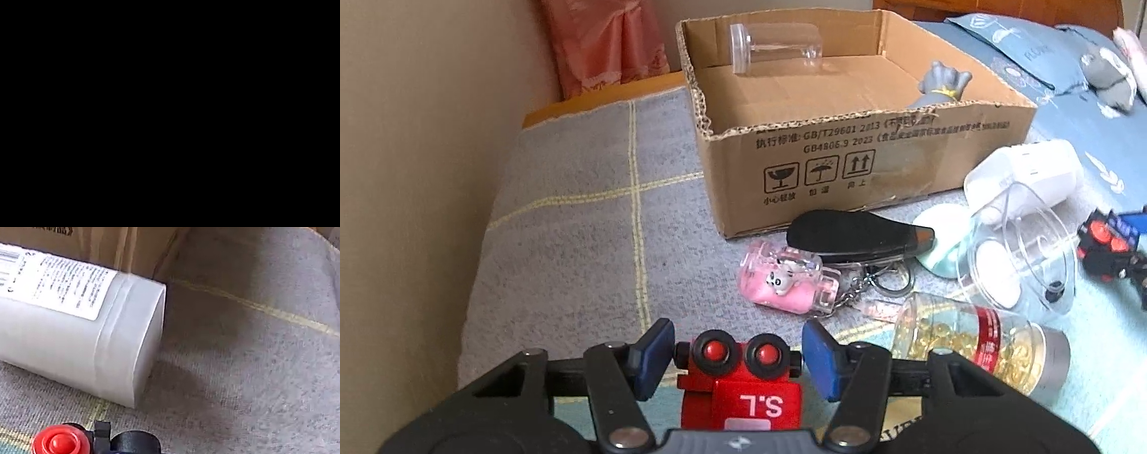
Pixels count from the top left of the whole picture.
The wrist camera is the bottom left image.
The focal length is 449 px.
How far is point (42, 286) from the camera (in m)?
0.173
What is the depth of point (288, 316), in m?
0.281
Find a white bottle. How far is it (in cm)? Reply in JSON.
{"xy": [62, 323], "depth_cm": 16.9}
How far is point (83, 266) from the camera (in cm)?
17.6
